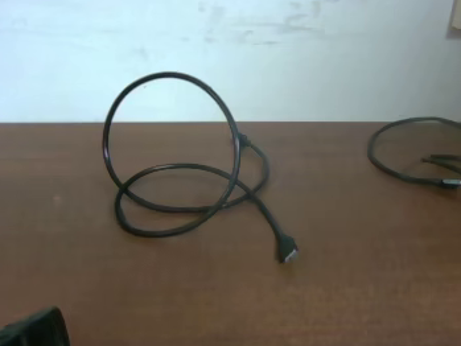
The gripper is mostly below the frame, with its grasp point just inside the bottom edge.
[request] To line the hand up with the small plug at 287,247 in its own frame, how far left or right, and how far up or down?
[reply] 0.6 cm to the right and 13.7 cm down
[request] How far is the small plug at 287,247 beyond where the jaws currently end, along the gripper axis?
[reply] 24.7 cm
